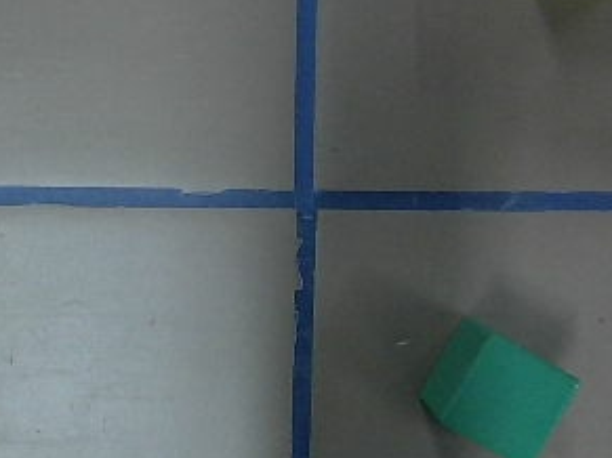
1. The spot at pixel x=417, y=171 — depth?
501 millimeters
2. Let me know the depth of the spot at pixel x=120, y=402.
496 millimeters
3. From the camera, how far is the spot at pixel x=272, y=70?
488 millimeters
4. distance the spot at pixel x=120, y=402 and the spot at pixel x=274, y=57
192 millimeters
5. What's the distance between the spot at pixel x=272, y=70 and the spot at pixel x=196, y=379?
162 millimeters
6. If you measured straight from the spot at pixel x=85, y=154 to the spot at pixel x=417, y=171 with a ruler, what would you get?
167 millimeters
